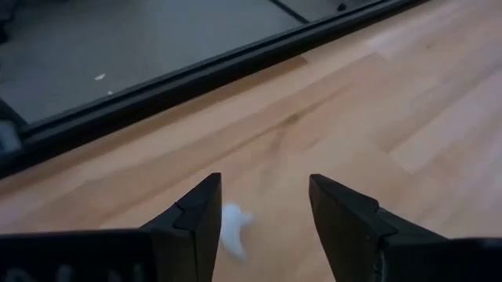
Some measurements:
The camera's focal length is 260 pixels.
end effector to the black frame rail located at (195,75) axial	13.3 cm.
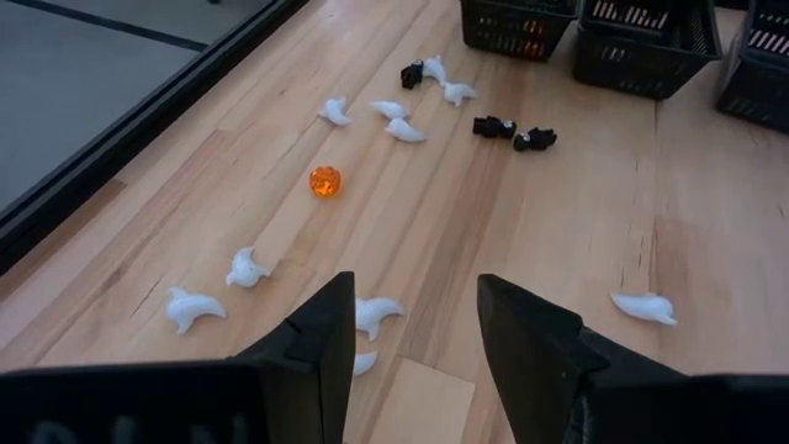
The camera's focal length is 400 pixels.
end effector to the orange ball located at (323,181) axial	18.5 cm.
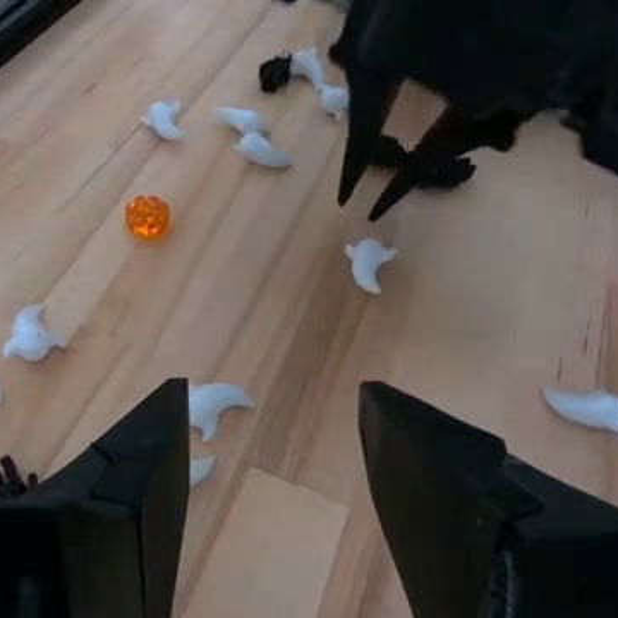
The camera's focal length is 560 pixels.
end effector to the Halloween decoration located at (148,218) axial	18.6 cm.
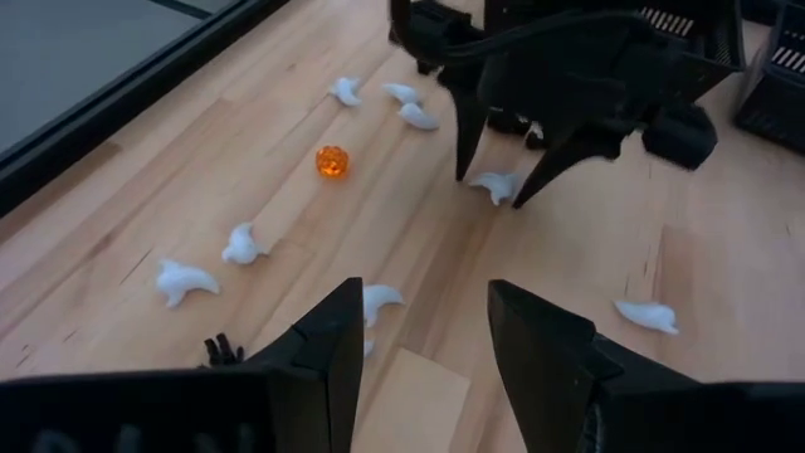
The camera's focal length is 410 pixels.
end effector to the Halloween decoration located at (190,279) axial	10.7 cm.
